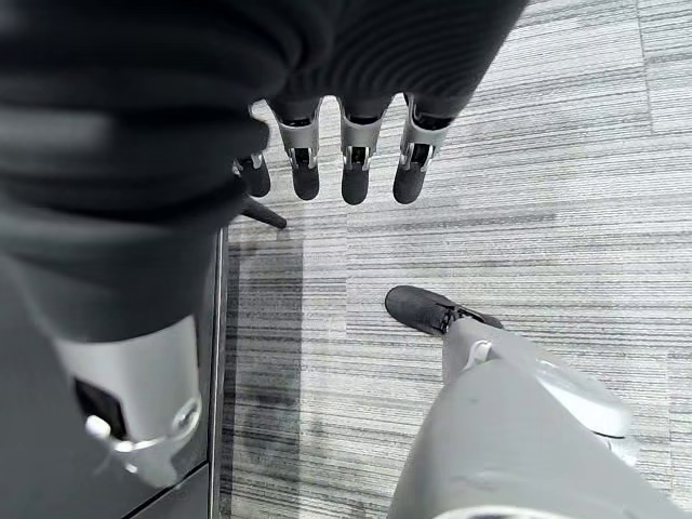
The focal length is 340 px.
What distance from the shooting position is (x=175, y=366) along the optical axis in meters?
0.085

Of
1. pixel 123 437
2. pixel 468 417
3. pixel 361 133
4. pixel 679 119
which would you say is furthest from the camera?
pixel 679 119

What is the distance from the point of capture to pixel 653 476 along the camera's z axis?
0.459 m

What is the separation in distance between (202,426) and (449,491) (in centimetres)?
37.3

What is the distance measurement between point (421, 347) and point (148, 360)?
1.745 feet

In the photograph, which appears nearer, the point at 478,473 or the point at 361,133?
the point at 478,473

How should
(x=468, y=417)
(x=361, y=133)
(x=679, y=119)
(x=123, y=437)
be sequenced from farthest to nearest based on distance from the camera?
(x=679, y=119)
(x=361, y=133)
(x=468, y=417)
(x=123, y=437)

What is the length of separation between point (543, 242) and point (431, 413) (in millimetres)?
497

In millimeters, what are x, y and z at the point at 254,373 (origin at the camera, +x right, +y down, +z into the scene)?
(-144, 187, 655)

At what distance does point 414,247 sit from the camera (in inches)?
22.80

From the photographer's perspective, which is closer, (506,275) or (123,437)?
(123,437)

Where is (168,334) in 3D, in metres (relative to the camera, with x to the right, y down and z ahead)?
(-0.036, 0.013, 0.077)

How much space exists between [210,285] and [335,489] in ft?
1.407

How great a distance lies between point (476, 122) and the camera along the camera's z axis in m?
0.563

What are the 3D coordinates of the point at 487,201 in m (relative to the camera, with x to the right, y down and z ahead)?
(0.252, -0.118, 0.550)

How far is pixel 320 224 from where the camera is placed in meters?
0.636

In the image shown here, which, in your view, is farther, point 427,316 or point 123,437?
point 427,316

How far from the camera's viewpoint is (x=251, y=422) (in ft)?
2.126

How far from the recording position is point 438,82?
3.24 inches

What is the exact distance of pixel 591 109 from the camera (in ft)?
1.694

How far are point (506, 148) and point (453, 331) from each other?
0.373m

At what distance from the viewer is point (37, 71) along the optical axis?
0.042 m

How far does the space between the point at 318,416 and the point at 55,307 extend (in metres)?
0.599
